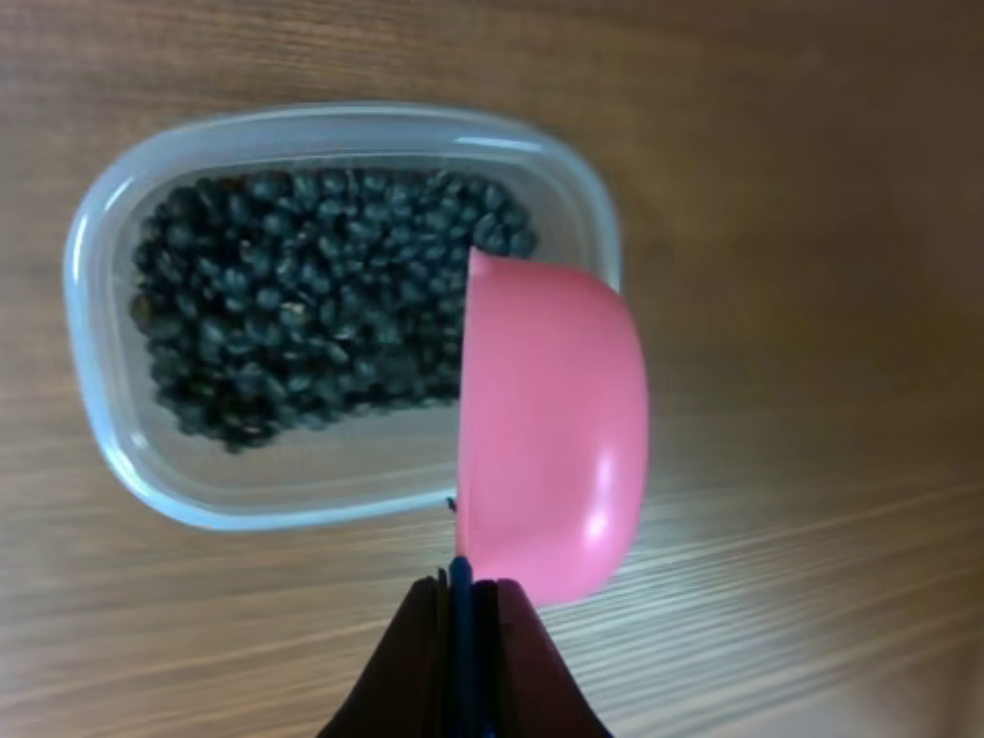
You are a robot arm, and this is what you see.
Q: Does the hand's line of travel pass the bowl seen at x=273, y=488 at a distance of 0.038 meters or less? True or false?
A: false
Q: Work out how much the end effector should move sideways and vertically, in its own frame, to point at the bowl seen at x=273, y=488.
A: It's 6.3 centimeters left and 5.2 centimeters down in the gripper's frame.
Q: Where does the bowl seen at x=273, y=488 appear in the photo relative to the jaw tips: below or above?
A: The bowl seen at x=273, y=488 appears above the jaw tips in the photo.
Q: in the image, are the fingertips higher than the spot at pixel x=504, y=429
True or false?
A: False.
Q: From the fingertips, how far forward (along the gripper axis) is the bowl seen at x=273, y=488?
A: Around 10.4 centimeters forward.
